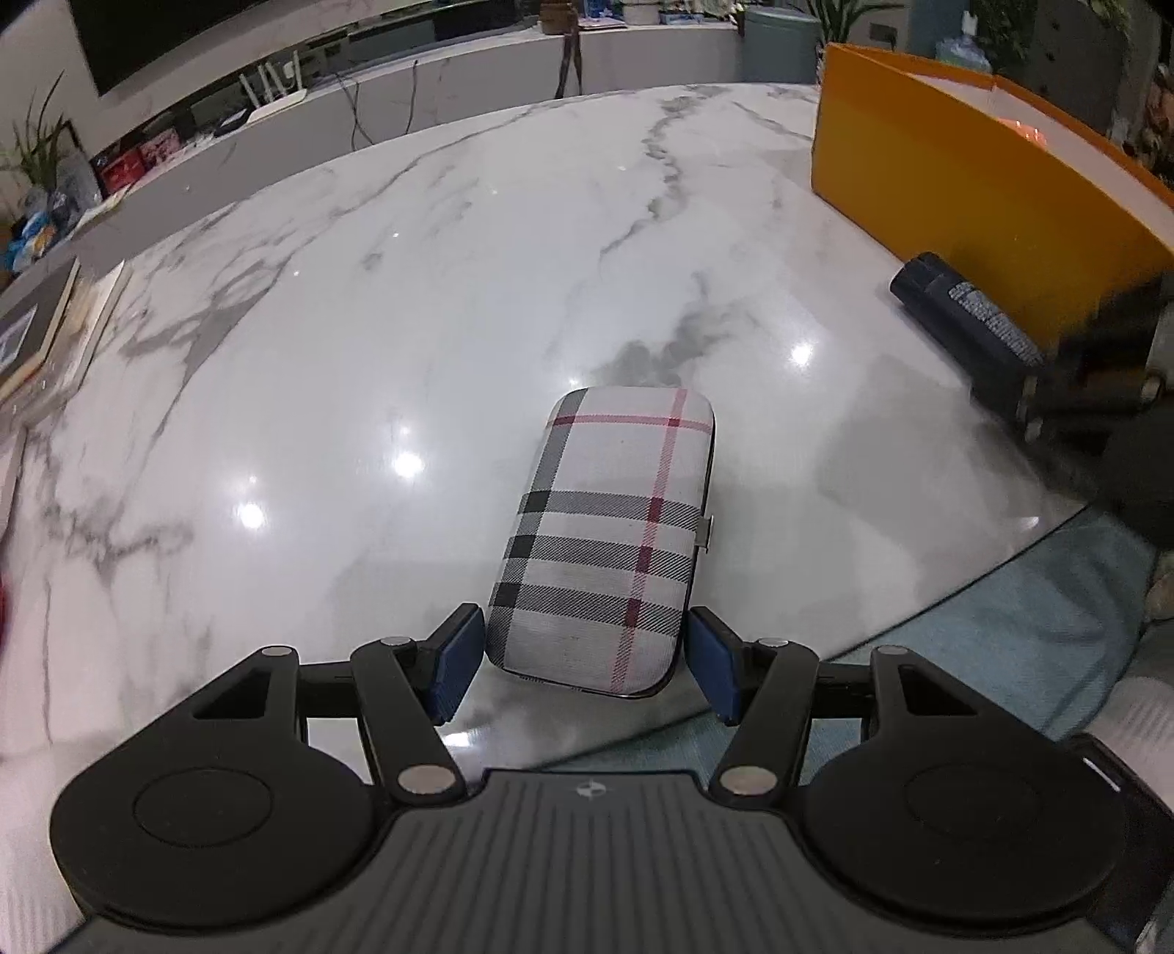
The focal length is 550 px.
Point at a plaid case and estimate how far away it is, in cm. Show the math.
Location: (606, 544)
Endpoints: (518, 512), (697, 556)
Size in pixels = √((697 − 518)² + (556 − 512)²) = 184 px
Actual size ≈ 5.6 cm
Distance = focal length × actual size ÷ size in pixels = 550 × 5.6 ÷ 184 = 16.7 cm
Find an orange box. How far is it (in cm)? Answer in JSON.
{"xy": [954, 169], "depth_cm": 20.3}
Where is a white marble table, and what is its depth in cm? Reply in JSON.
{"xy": [412, 309], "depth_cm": 27.6}
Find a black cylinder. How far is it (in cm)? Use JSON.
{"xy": [969, 323], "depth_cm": 20.8}
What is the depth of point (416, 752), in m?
0.065
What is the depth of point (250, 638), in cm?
17.7
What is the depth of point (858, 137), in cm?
25.8
